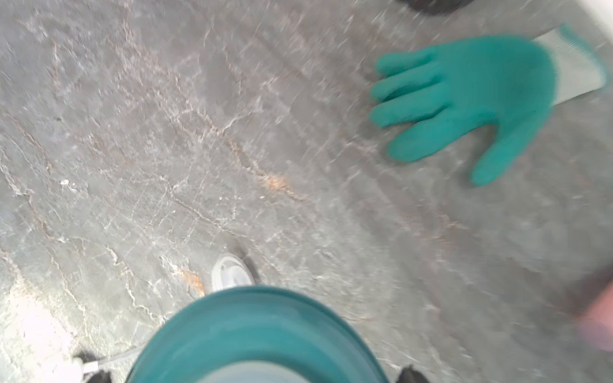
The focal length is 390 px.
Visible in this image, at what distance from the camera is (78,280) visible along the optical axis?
0.28 meters

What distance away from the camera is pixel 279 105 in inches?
13.52

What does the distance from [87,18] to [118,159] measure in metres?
0.13

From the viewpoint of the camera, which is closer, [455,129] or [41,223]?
[41,223]

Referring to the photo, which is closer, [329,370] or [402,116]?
[329,370]

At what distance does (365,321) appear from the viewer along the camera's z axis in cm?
32.1

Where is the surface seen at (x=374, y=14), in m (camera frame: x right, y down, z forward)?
(0.063, -0.158, 0.381)

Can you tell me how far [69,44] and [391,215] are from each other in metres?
0.32

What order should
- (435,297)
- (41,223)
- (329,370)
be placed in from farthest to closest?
(435,297)
(41,223)
(329,370)

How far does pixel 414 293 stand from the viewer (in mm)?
334

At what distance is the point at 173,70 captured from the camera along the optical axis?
330mm

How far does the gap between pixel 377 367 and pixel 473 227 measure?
29.8 cm

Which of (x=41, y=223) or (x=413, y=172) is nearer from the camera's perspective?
(x=41, y=223)

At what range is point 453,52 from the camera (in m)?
0.37

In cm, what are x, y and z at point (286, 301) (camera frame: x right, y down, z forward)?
(-0.5, 2.2, 8.4)

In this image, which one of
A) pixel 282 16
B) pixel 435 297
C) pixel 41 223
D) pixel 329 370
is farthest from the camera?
pixel 282 16

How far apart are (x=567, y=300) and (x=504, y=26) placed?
0.787 ft

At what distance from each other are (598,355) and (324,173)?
25.7 centimetres

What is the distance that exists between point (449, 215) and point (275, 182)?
151 millimetres

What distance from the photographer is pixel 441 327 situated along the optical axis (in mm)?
333

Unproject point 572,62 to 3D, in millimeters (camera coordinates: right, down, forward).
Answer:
(245, -114, 402)

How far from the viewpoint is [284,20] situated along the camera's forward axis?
0.36m

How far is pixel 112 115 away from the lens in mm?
311
